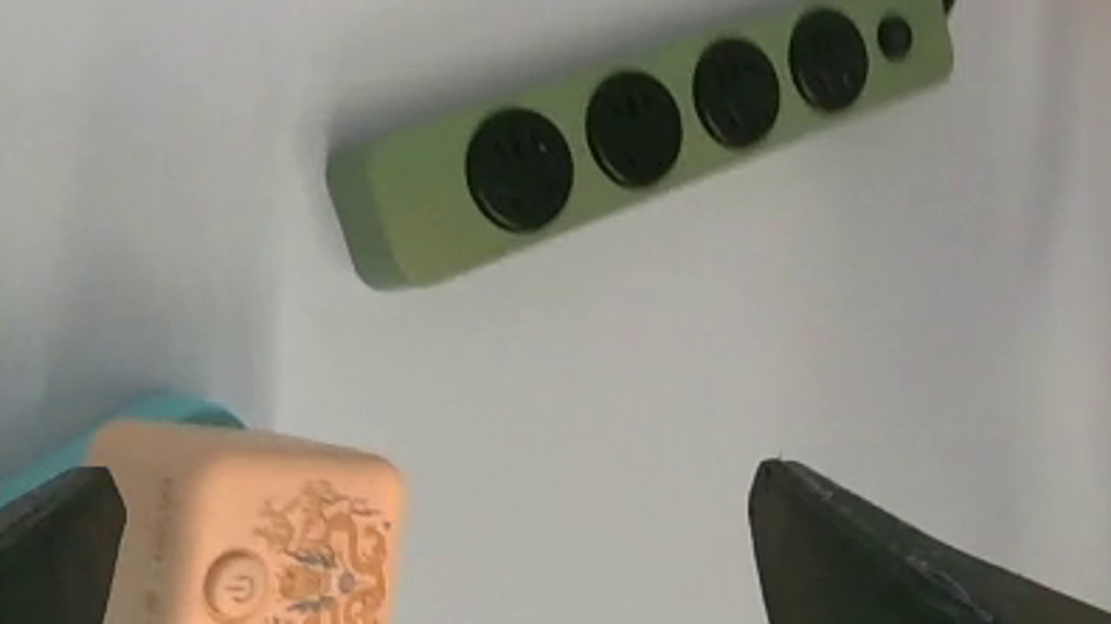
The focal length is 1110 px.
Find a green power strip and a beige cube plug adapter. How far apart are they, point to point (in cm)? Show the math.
Green power strip: pixel (442, 198), depth ≈ 31.4 cm
Beige cube plug adapter: pixel (254, 577), depth ≈ 22.2 cm
Difference in the image plane ≈ 9.6 cm
Depth difference = 31.4 - 22.2 = 9.2 cm
Distance = √(difference in the image plane² + depth difference²) = √(9.6² + 9.2²) = 13.3 cm
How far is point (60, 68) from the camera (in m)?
0.294
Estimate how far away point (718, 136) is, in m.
0.357
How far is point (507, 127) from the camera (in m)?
0.321
